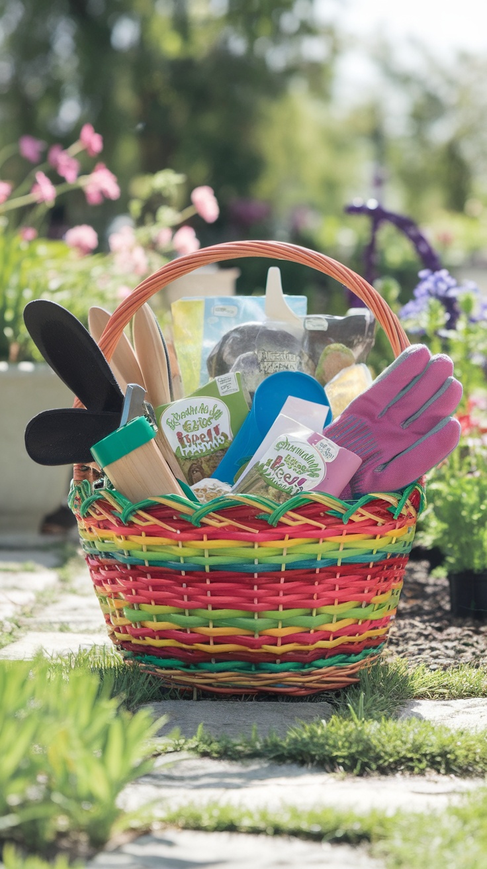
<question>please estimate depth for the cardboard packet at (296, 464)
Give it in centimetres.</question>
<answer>140</answer>
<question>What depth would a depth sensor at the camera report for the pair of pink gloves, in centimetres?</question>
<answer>146</answer>
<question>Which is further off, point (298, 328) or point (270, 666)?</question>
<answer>point (298, 328)</answer>
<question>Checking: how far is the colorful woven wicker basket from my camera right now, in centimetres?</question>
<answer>134</answer>
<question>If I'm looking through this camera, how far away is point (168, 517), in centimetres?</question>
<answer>136</answer>
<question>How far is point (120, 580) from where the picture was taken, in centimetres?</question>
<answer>142</answer>
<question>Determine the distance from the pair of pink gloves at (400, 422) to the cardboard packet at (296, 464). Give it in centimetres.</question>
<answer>14</answer>
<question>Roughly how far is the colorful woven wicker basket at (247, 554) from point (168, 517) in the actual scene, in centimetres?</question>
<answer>9</answer>
